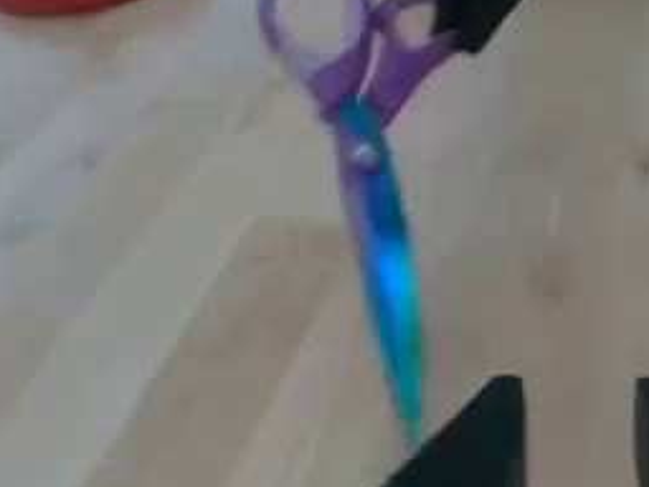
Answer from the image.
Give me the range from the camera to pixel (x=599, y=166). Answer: 14 in.
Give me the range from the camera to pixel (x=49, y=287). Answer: 14 in.
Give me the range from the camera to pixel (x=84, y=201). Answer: 16 in.
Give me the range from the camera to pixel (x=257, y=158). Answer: 16 in.
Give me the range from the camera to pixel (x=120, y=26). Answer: 20 in.
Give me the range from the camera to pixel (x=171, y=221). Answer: 15 in.
